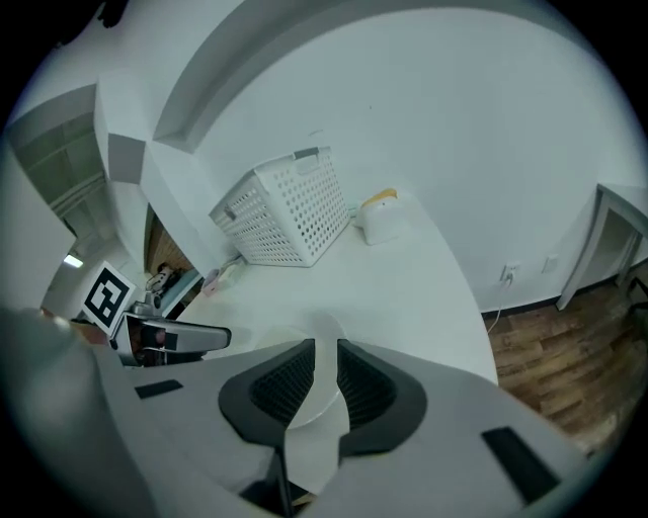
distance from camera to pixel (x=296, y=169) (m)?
Pixel (x=296, y=169) sits about 0.256 metres away.
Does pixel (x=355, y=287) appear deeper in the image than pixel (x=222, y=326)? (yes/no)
no
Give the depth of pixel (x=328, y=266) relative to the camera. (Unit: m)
Roughly 0.296 metres from the viewpoint.
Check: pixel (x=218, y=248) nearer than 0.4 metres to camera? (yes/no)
no
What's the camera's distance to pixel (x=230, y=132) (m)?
Close to 0.422 metres.
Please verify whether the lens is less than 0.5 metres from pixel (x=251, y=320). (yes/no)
yes
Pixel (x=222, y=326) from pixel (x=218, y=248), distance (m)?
That's roughly 0.505 metres.
